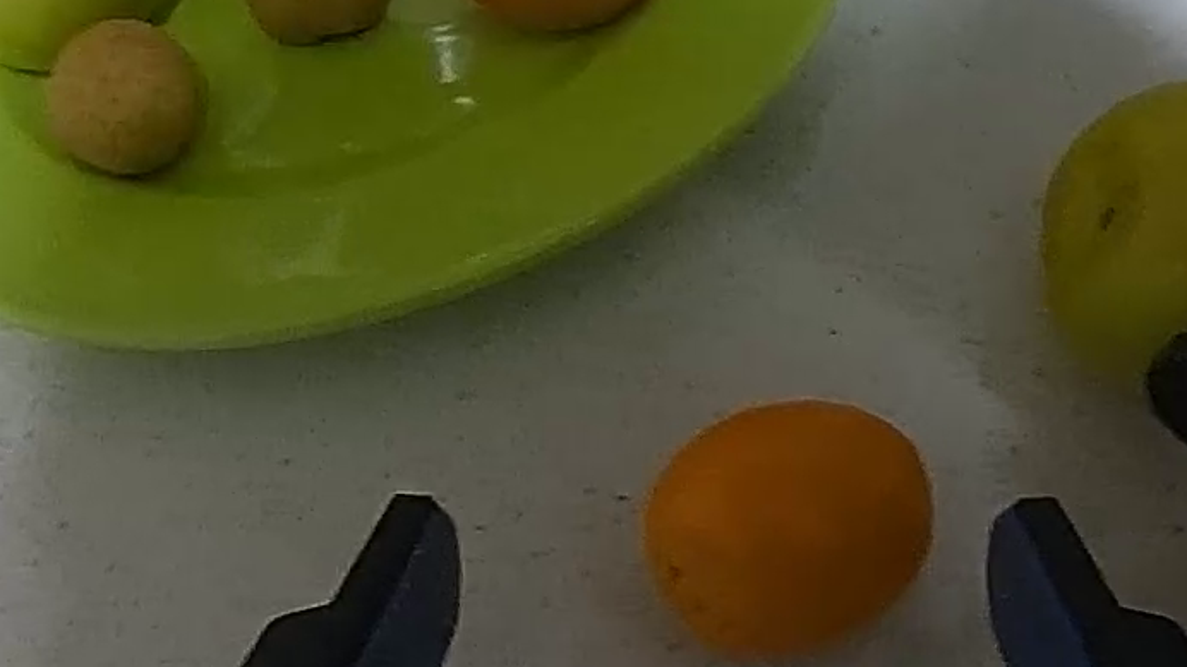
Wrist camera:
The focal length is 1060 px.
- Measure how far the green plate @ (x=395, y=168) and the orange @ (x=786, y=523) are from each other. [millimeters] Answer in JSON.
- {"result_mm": 89}
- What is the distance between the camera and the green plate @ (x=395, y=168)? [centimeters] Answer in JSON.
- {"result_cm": 16.6}
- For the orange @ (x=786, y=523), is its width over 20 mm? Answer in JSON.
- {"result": true}
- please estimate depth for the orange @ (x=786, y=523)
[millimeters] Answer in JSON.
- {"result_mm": 119}
